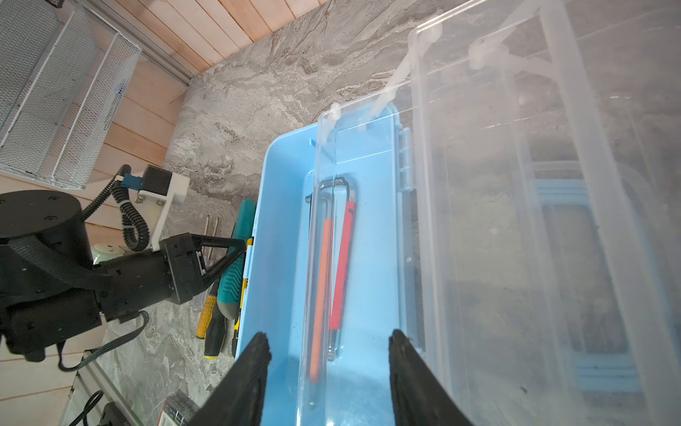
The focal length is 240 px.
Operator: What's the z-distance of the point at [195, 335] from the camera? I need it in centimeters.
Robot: 34
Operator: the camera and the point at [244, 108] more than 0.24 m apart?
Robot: Yes
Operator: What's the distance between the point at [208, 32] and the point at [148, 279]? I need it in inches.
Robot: 23
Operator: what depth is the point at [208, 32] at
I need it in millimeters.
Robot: 581
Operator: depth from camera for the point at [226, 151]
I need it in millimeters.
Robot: 471
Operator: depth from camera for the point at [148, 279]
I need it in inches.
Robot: 10
